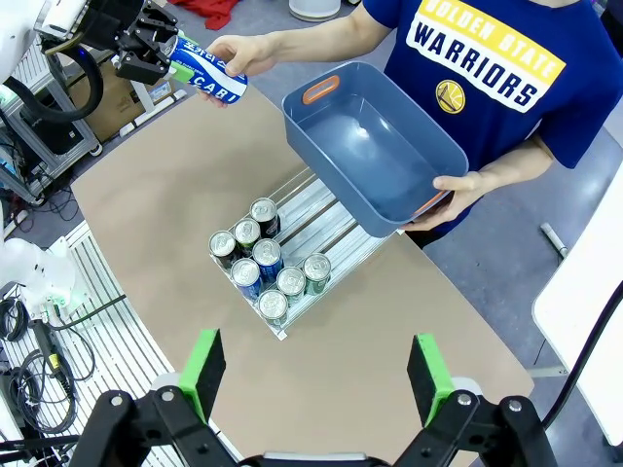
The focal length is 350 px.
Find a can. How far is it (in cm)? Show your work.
Pixel: (316, 267)
Opposite edges: (305, 273), (329, 273)
Size in the image = 329 − 305 = 24 px
True size ≈ 4.3 cm
Distance from the camera = focal length × true size ÷ size in the image = 350 × 4.3 ÷ 24 = 62.7 cm
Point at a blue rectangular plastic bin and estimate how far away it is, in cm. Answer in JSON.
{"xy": [375, 148], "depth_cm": 61.5}
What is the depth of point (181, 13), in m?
2.320
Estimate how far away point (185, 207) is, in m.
0.804
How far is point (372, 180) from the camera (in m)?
0.593
